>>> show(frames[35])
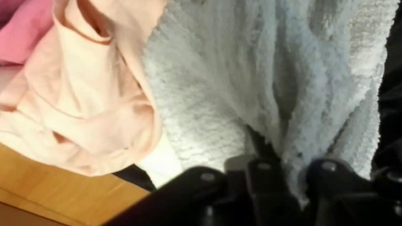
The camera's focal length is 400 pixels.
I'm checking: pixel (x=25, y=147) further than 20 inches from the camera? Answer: no
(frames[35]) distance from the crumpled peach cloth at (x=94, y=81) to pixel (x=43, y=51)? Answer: 1.7 inches
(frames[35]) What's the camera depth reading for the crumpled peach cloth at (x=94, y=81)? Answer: 11.0 inches
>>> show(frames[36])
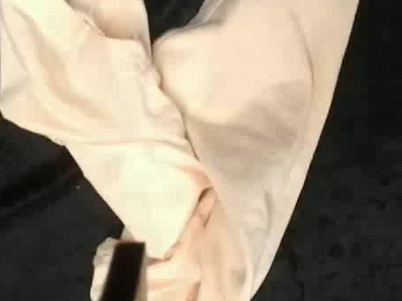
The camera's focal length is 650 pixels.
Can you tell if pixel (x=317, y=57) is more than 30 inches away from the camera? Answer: no
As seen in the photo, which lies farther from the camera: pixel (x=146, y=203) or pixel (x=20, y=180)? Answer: pixel (x=20, y=180)
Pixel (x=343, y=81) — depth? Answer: 16.3 inches
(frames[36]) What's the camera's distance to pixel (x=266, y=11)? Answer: 14.8 inches
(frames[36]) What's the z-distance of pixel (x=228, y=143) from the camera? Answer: 14.7 inches
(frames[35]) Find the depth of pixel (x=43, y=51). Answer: 11.3 inches
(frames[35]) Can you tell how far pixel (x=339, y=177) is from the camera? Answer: 4.8 inches
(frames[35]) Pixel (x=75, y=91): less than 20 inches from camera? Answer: yes
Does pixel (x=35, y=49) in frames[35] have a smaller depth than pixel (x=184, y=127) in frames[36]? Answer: yes
